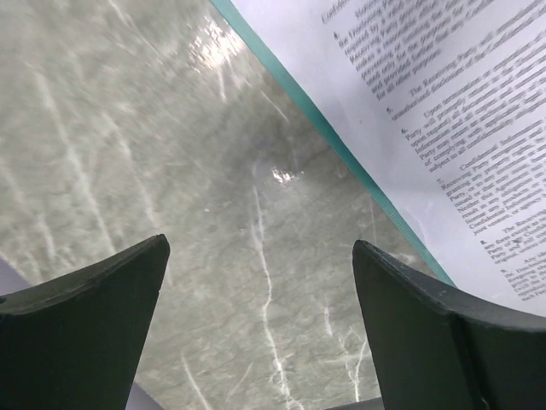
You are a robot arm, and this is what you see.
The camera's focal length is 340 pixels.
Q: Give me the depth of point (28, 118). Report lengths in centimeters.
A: Approximately 19.0 centimeters.
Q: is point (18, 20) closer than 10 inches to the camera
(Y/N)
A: Y
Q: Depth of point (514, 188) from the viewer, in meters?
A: I'd say 0.171 meters.
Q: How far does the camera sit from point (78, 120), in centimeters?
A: 18.7 centimeters.
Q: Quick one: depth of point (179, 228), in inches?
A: It's 8.4 inches away.
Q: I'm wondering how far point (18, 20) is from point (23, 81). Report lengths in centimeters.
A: It comes to 3.0 centimeters.
